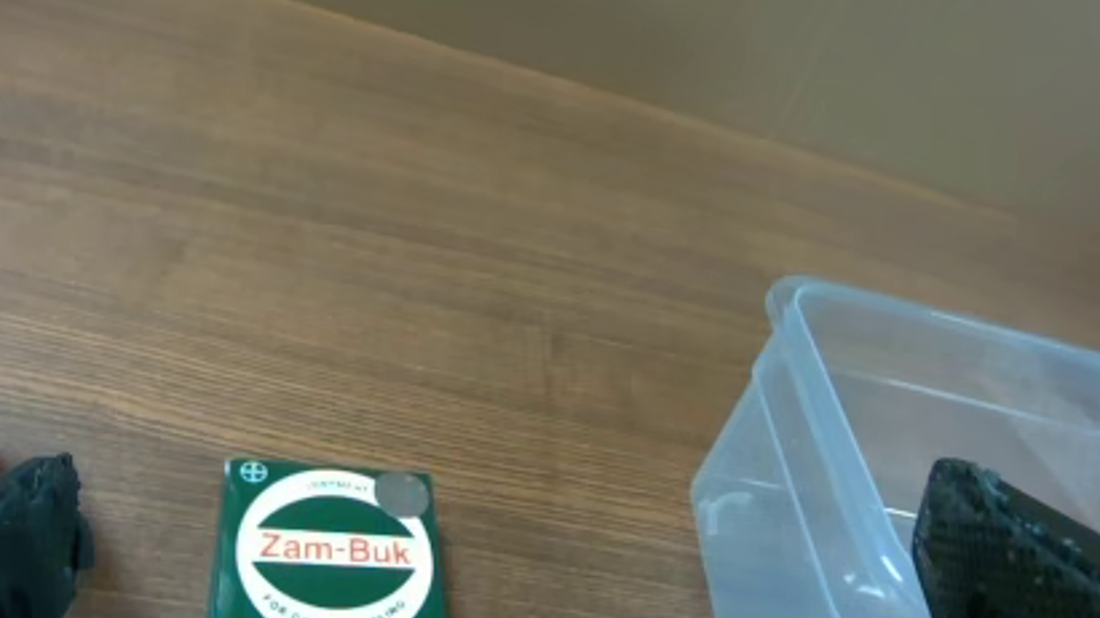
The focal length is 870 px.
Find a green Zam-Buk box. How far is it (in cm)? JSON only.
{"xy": [327, 571], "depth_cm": 23.8}
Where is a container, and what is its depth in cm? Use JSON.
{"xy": [897, 383], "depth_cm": 31.8}
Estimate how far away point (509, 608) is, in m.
0.28
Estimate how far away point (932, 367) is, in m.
0.32
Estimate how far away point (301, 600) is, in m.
0.23
